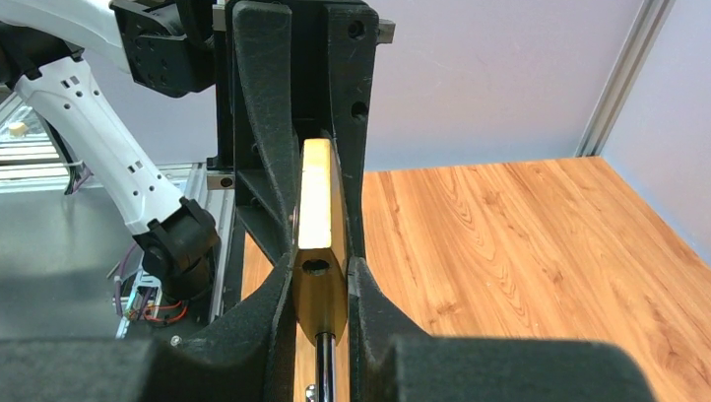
**Question:** Has the spot at pixel <93, 0> got more than 67 centimetres of space between it and the camera? Reply YES or NO.
**Answer:** NO

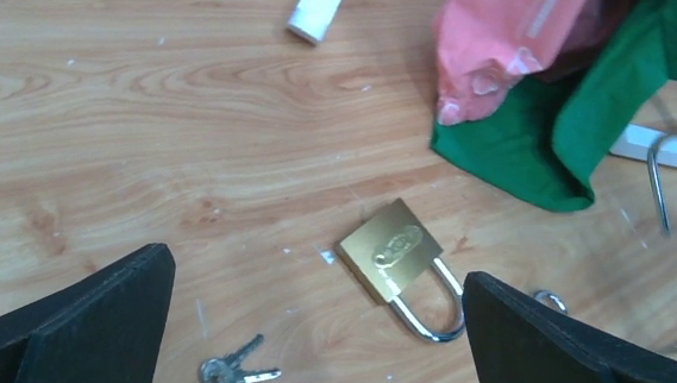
**Question:** Has the spot at pixel <334, 31> got more than 60 centimetres of space between it and the camera? Reply YES or NO.
**Answer:** NO

